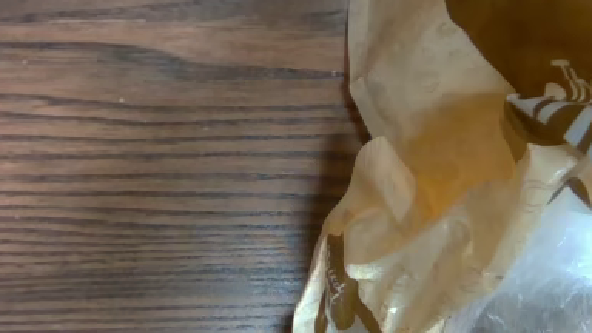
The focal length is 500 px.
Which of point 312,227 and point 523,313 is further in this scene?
point 312,227

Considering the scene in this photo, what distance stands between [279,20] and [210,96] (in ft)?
0.091

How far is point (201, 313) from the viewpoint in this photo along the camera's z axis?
162mm

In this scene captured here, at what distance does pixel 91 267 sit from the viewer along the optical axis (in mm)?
159

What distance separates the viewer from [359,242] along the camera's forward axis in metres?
0.112

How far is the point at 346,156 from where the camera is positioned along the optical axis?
0.479 feet

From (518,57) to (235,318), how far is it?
0.119m

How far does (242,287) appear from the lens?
6.27 inches

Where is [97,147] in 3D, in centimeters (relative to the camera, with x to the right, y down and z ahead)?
(-5.5, -0.5, 14.8)

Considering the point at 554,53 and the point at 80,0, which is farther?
the point at 80,0

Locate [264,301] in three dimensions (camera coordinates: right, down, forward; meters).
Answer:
(-0.010, 0.044, 0.160)

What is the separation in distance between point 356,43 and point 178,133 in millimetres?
56

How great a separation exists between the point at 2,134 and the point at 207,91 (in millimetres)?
59

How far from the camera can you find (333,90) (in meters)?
0.141

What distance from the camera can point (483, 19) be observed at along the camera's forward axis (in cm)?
9.0

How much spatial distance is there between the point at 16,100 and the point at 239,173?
0.206 feet

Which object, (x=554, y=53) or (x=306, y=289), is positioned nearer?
(x=554, y=53)

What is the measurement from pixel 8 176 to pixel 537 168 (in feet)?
0.463

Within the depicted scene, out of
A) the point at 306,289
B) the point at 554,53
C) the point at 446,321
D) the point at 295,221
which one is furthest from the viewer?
the point at 295,221

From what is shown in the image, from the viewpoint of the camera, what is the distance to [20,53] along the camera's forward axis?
0.142 meters

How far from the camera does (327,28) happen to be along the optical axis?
0.449 ft

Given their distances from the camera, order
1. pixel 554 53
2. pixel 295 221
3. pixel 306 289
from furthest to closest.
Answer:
pixel 295 221, pixel 306 289, pixel 554 53

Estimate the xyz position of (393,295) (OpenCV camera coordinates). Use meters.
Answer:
(0.021, 0.028, 0.106)
